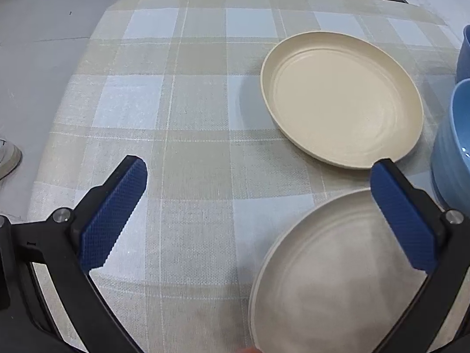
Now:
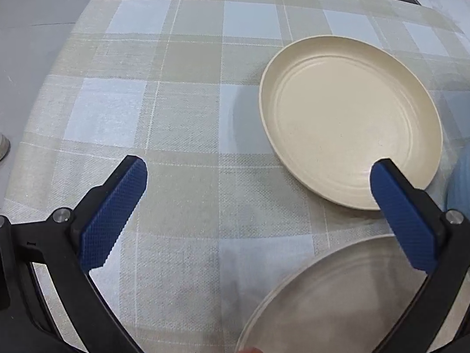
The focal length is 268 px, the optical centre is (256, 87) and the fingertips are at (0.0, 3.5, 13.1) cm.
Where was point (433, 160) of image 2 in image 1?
[416, 131]
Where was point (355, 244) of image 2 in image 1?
[349, 196]
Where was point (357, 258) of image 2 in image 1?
[352, 212]
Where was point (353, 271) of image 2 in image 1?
[350, 223]
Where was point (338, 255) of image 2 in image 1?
[335, 207]
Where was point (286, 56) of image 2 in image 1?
[281, 50]
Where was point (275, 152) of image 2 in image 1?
[279, 126]
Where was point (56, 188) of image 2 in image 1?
[86, 168]
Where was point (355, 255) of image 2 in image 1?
[350, 210]
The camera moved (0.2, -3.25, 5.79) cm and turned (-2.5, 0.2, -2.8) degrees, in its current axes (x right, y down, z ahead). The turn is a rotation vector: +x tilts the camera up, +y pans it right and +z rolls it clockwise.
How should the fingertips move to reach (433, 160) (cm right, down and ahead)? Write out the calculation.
In image 1: (416, 131)
Lens distortion: too large to triangulate
Depth by eye ≈ 26.9 cm
Right of the camera ≈ 21.9 cm
Down from the camera ≈ 9.0 cm
Offset = (right, down, depth) - fingertips = (21.9, 9.0, 26.9) - (0.0, 3.5, 13.1) = (21.9, 5.5, 13.8) cm
Between the fingers? no
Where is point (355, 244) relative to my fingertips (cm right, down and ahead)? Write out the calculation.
In image 1: (349, 196)
Lens distortion: too large to triangulate
Depth by eye ≈ 19.1 cm
Right of the camera ≈ 8.5 cm
Down from the camera ≈ 13.6 cm
Offset = (right, down, depth) - fingertips = (8.5, 13.6, 19.1) - (0.0, 3.5, 13.1) = (8.5, 10.1, 6.0) cm
Between the fingers? no
